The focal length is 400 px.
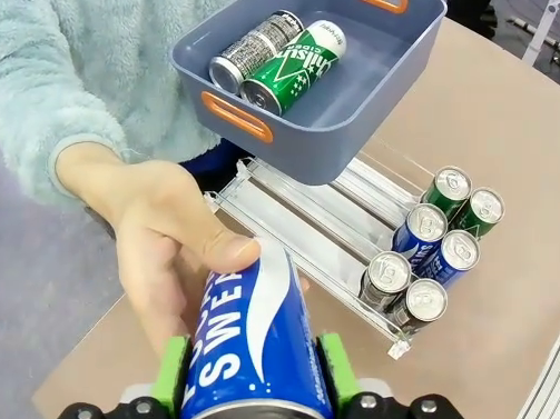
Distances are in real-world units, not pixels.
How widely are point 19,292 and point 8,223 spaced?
39.3 centimetres

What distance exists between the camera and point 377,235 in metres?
0.610

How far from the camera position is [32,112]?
29.7 cm

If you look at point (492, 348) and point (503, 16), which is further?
point (503, 16)

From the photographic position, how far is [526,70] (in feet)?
2.590

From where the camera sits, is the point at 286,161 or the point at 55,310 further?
the point at 55,310

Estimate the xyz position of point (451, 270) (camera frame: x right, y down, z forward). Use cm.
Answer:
(20.7, 7.1, 44.9)

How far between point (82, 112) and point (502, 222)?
63.9 cm

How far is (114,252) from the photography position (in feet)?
5.194

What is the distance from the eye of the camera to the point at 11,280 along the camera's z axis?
1.519m

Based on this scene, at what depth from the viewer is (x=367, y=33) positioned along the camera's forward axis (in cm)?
46.9

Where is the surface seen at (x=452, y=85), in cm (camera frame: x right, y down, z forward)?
(36.1, -26.2, 75.8)

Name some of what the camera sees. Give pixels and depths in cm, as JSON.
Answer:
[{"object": "dark can", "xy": [255, 46], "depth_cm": 39.4}, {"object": "blue can", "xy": [255, 349], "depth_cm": 11.6}, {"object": "green can", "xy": [295, 68], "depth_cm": 38.4}]

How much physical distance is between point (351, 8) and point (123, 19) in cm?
28.9

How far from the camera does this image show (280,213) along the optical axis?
24.96 inches

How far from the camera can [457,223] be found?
1.708 feet

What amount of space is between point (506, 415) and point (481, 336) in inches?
5.20

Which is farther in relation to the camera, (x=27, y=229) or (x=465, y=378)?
(x=27, y=229)
